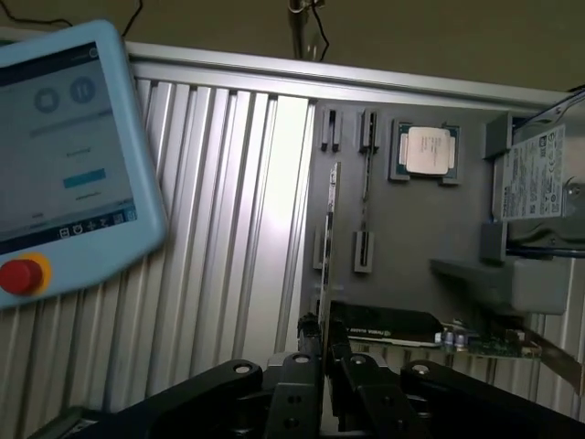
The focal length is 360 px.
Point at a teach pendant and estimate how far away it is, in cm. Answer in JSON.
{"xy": [65, 155], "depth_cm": 31.7}
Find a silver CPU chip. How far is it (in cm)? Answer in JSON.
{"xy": [429, 150], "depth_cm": 31.9}
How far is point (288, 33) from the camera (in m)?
1.228
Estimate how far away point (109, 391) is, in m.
0.341
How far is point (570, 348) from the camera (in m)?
0.331
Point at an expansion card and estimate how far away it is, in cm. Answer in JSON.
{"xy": [392, 326], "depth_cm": 26.0}
